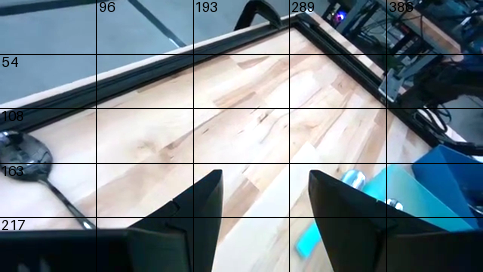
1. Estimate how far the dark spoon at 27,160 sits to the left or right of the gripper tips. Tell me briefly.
Roughly 21.2 cm to the left for the dark spoon at 27,160.
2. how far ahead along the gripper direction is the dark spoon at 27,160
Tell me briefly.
Around 10.7 cm to go.
